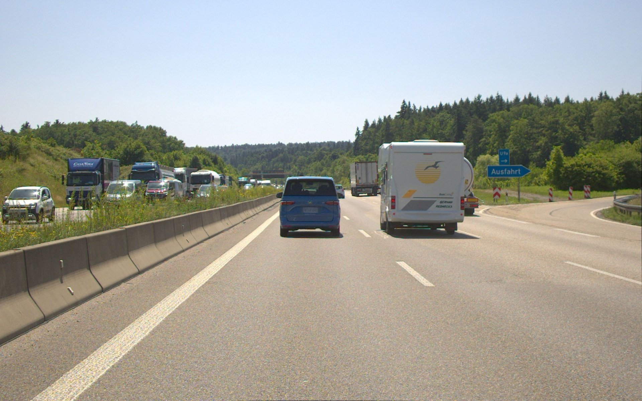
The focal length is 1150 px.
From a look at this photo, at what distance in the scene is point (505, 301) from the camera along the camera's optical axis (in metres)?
15.4

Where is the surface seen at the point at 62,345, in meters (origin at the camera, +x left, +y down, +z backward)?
(2.47, 1.42, -11.03)

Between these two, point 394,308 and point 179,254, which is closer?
point 394,308

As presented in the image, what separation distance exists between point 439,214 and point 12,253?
2294 centimetres

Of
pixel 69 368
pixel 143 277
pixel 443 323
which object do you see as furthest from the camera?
pixel 143 277

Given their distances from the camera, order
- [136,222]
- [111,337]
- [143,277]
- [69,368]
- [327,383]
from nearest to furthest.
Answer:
[327,383] < [69,368] < [111,337] < [143,277] < [136,222]

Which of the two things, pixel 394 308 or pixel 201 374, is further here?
pixel 394 308

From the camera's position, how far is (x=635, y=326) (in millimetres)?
12739

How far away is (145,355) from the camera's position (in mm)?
10272

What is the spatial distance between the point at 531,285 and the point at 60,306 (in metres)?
7.94

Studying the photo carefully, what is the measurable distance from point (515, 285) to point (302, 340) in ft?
24.1

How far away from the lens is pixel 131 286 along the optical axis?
1734cm

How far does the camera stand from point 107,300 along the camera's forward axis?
15201mm

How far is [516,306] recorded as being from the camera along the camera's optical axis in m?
14.7

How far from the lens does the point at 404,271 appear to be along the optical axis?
20.8 meters

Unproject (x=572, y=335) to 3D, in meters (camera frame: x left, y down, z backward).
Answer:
(-2.68, 1.46, -12.10)

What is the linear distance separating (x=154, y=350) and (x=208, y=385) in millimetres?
1898

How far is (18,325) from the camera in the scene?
11.3 metres

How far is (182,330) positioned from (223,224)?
983 inches

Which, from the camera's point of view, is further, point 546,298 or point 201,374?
point 546,298

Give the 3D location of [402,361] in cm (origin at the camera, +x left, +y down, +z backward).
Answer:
(-74, 144, -1009)

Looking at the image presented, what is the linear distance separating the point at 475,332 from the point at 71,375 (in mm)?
4598

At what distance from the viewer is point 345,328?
12.3 meters
